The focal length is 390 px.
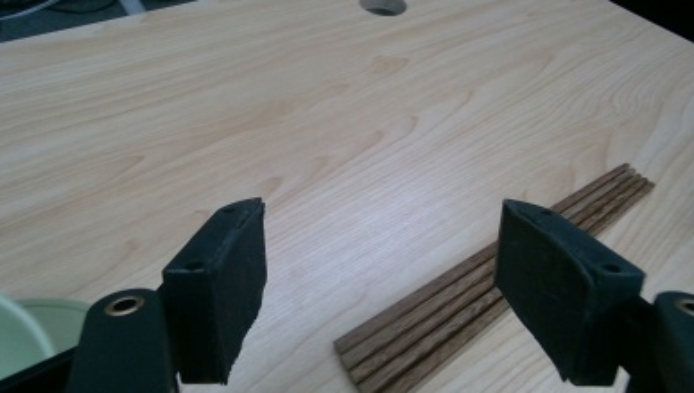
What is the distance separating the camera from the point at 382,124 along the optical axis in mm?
290

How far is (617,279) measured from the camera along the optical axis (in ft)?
0.219

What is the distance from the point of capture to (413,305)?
201 millimetres

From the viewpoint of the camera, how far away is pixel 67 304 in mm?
184

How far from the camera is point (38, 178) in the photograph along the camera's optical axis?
0.231 meters

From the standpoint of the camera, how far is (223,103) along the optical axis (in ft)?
0.944

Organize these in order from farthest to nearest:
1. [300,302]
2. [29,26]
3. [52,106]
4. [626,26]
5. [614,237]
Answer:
1. [29,26]
2. [626,26]
3. [52,106]
4. [614,237]
5. [300,302]

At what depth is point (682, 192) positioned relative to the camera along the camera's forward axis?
0.276 m

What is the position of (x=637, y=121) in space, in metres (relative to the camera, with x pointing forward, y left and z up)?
(0.323, -0.240, 0.062)

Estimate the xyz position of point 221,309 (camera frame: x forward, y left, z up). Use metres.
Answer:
(0.072, 0.024, -0.021)

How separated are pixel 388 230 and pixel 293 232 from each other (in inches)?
2.22

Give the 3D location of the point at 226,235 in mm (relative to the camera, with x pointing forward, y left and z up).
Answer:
(80, 25, -8)

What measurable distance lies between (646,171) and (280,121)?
27.1 cm

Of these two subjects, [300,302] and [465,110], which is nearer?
[300,302]

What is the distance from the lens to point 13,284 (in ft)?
0.626

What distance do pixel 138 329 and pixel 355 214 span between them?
0.598ft

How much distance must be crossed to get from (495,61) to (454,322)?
0.260 meters

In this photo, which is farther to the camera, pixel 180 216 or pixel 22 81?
pixel 22 81

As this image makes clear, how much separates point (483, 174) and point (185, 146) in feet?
0.666

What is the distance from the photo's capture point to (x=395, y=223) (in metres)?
0.236

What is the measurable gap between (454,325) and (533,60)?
28.4 centimetres

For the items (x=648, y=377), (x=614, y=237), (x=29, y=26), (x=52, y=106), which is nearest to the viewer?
(x=648, y=377)

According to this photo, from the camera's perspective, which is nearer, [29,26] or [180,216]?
[180,216]
